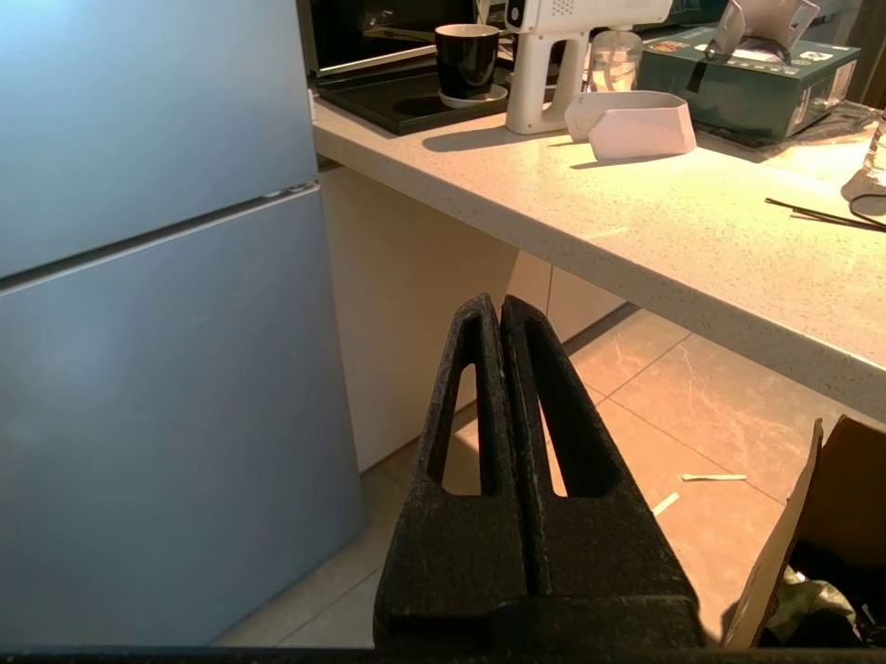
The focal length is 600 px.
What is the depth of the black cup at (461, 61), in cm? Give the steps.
True size ≈ 8.3 cm
Edge pixels: (437, 61), (495, 61)
Size in the image = 495 - 437 = 58 px
Depth = focal length · true size / size in the image = 600 · 8.3 / 58 = 85.9 cm
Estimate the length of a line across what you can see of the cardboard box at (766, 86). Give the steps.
True size ≈ 28.1 cm
Edge pixels: (640, 69), (843, 97)
Size in the image = √((843 - 640)² + (97 - 69)²) = 205 px
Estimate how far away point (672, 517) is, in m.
1.317
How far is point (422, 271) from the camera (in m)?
1.161
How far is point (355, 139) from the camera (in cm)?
79.6
